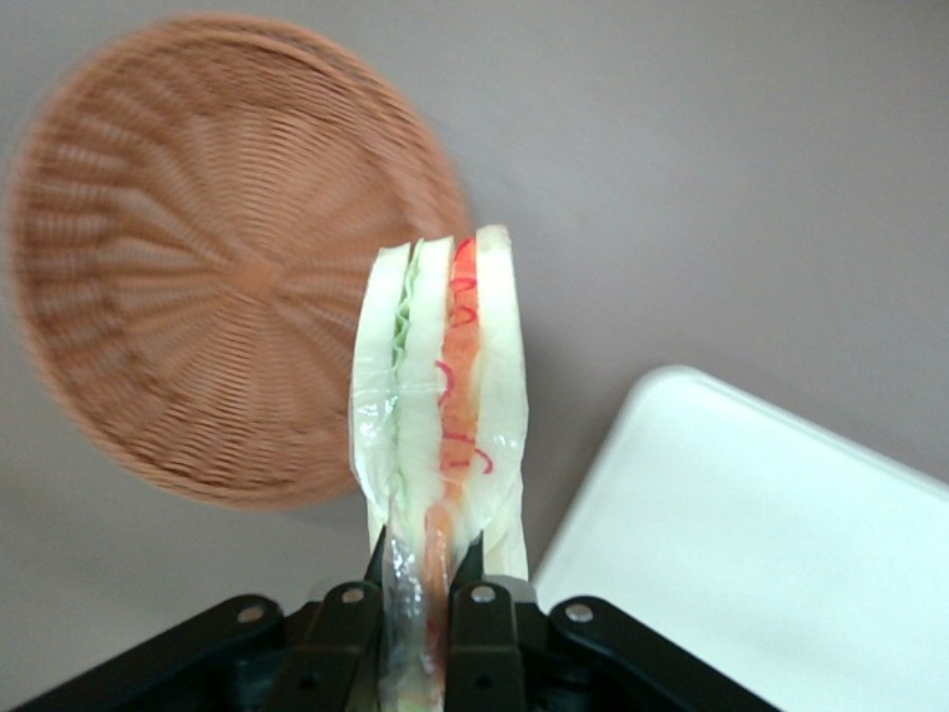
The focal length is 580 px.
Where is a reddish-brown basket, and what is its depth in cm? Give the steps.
Location: (218, 174)
Endpoints: (124, 464), (313, 33)
Span in the image = sqrt((313 - 124)^2 + (464 - 33)^2) = 471 px
Actual span: about 28.8 cm
Depth = focal length * actual span / span in the image = 580 * 28.8 / 471 = 35.5 cm
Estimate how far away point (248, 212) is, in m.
0.380
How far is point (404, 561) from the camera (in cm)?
12.7
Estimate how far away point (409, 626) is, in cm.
12.1
